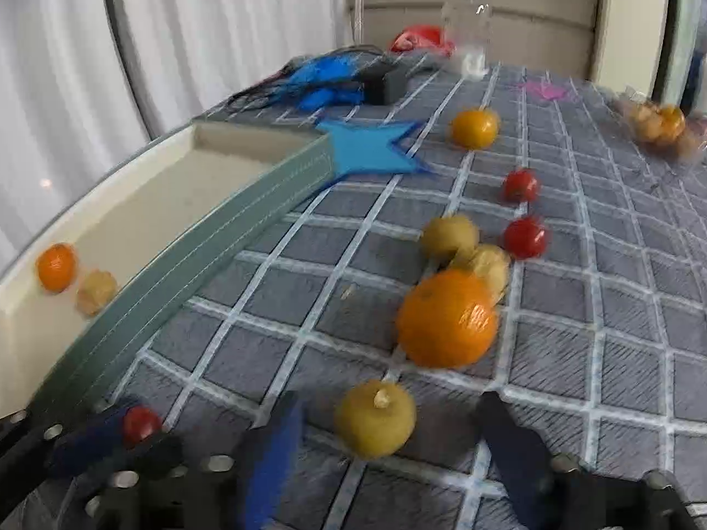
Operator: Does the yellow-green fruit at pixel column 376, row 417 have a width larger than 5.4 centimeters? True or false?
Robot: False.
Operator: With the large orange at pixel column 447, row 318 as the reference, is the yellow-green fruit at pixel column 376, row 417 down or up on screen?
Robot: Down.
